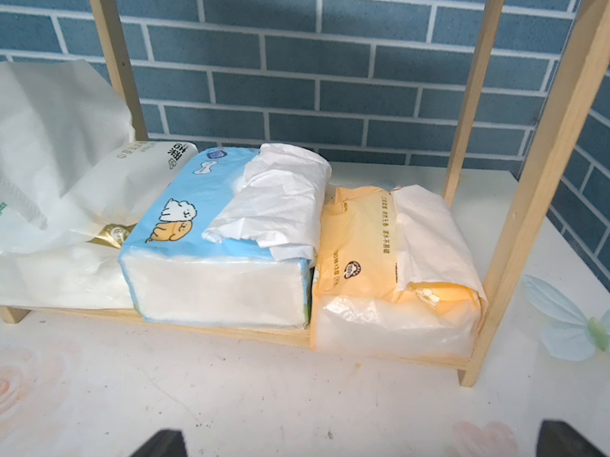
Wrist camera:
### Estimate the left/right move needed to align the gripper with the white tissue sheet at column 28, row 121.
From here, 192 millimeters to the left.

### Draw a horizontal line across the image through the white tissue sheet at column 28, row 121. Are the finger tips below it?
Yes.

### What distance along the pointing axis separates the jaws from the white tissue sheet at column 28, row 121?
Looks like 155 millimeters.

